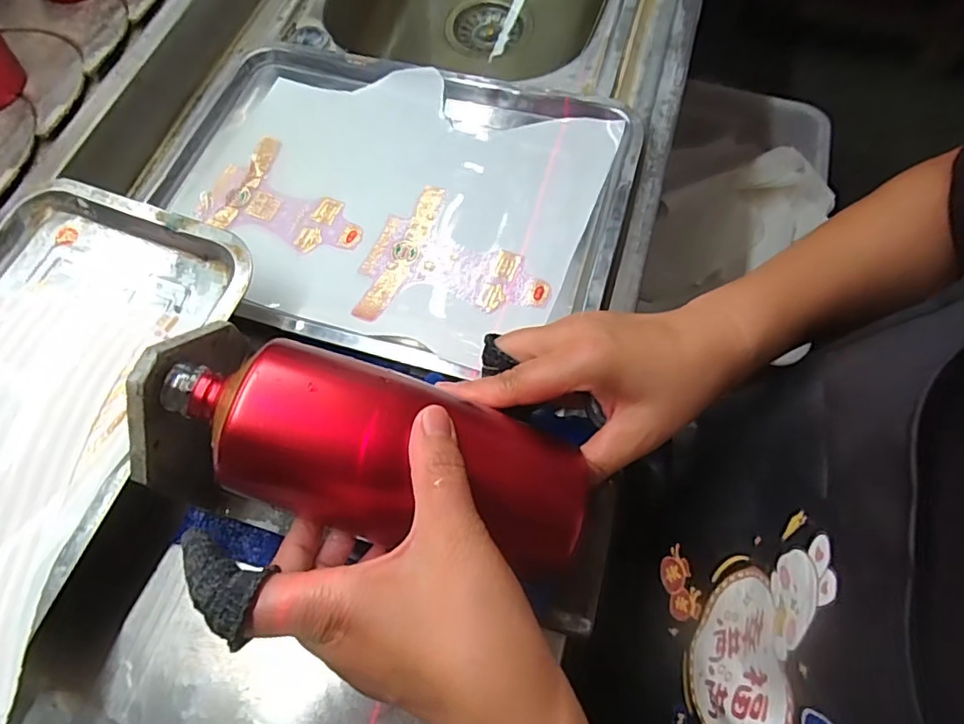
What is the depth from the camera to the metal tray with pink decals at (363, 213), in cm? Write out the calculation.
Edges: (168, 167), (614, 258)
Real size across the view ≈ 37.1 cm
Size in the image = √((614 − 168)² + (258 − 167)²) = 455 px
Focal length ≈ 550 px
Depth = focal length × real size / size in the image = 550 × 37.1 / 455 = 44.8 cm
